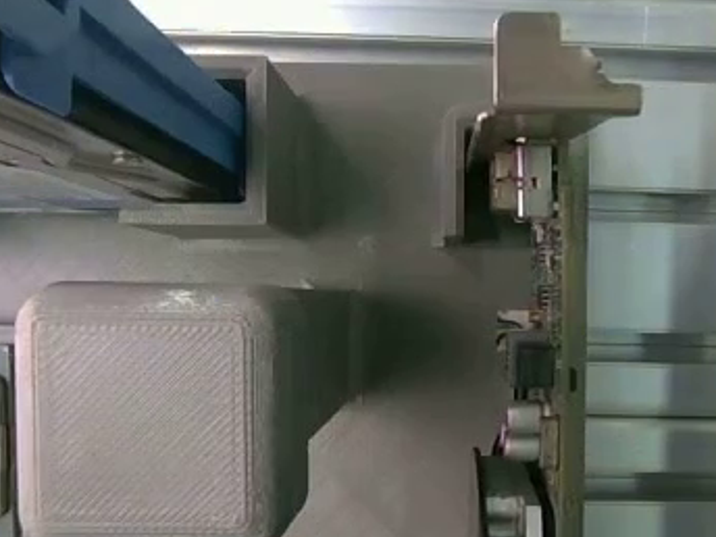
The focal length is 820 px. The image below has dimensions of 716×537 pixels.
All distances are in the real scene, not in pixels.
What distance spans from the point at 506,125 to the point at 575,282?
46 millimetres

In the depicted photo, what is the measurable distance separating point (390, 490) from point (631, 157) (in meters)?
0.115

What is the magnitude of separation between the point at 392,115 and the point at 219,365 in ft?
0.502

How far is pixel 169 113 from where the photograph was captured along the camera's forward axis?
0.501ft

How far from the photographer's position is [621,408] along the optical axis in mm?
223

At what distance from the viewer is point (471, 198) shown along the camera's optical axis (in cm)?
19.0

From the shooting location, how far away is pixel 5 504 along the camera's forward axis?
221 mm

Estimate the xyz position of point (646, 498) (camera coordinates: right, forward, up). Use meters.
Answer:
(0.082, 0.221, -0.065)

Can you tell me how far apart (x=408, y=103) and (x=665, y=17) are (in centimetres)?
7.6

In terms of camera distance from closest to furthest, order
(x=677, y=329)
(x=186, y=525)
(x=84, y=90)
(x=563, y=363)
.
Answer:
(x=186, y=525)
(x=84, y=90)
(x=563, y=363)
(x=677, y=329)

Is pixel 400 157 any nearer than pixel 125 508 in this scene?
No

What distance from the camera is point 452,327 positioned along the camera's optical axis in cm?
22.4

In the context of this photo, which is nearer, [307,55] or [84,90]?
[84,90]

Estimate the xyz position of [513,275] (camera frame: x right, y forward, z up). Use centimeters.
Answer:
(4.3, 22.3, -0.2)

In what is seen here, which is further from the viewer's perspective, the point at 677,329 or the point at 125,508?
the point at 677,329

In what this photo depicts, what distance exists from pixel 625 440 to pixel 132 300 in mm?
172

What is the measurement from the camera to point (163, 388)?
8.7cm

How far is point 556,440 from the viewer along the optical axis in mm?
144

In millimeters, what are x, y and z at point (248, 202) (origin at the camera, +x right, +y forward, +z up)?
(-24, 191, 14)

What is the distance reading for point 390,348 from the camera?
22.6 cm

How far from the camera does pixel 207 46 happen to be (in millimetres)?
241

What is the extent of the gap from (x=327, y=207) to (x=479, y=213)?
0.171ft

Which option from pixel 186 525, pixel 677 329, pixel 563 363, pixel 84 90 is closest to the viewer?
pixel 186 525
